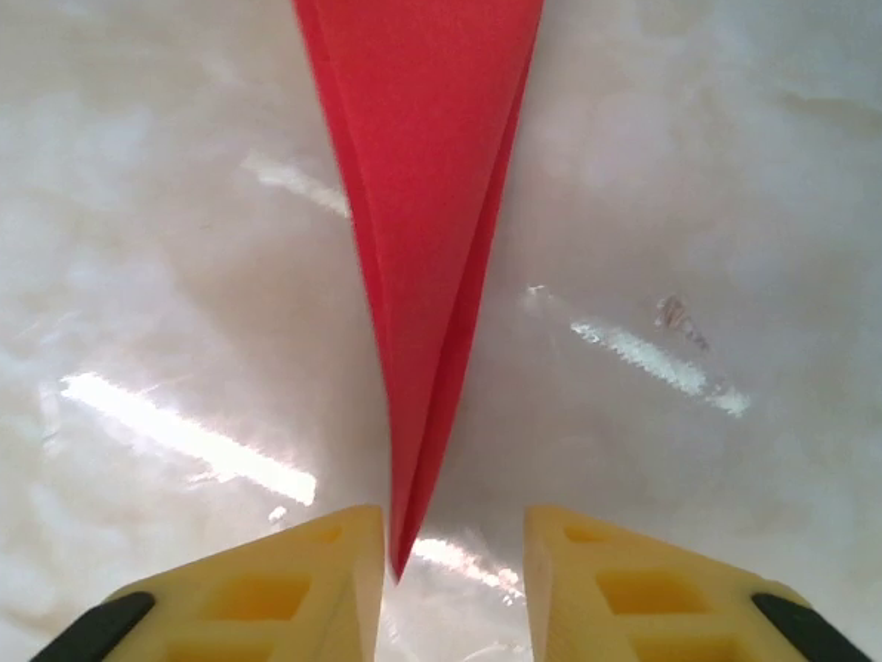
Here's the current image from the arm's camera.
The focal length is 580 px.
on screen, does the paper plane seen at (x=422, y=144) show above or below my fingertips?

above

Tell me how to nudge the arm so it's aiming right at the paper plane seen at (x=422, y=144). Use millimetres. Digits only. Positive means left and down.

[+6, -55]

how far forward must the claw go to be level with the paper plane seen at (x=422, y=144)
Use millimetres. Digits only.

35

